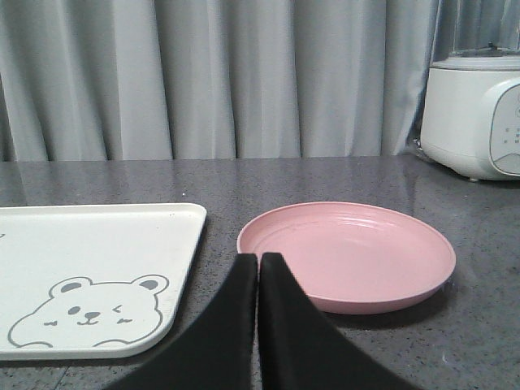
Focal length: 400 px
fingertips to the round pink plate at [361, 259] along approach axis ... 0.24 metres
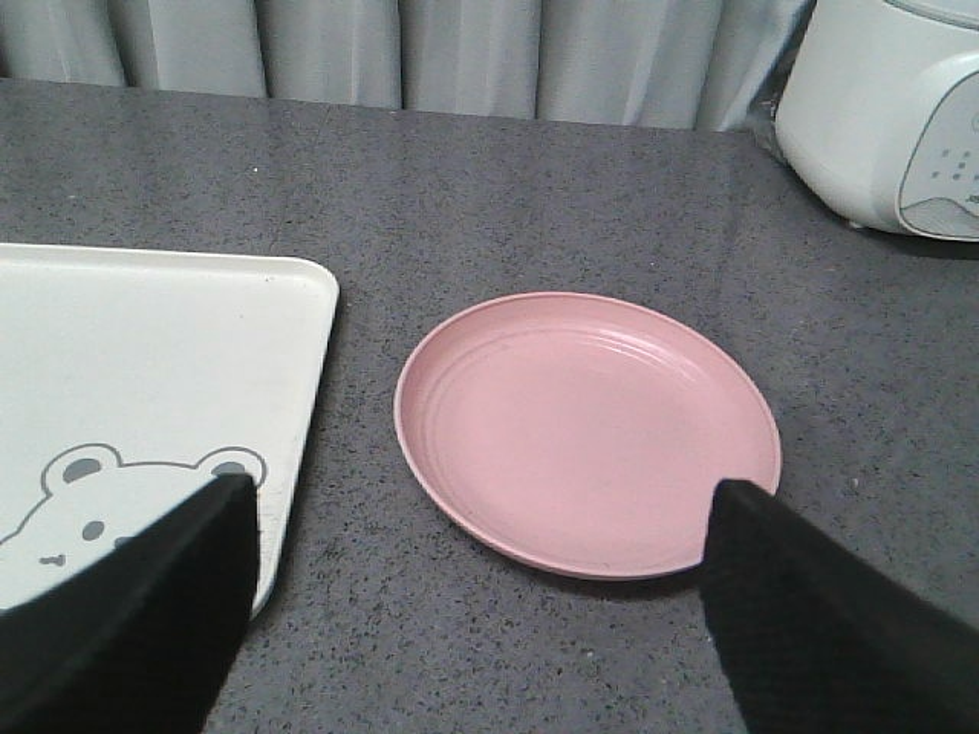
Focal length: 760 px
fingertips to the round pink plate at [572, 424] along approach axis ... 0.27 metres
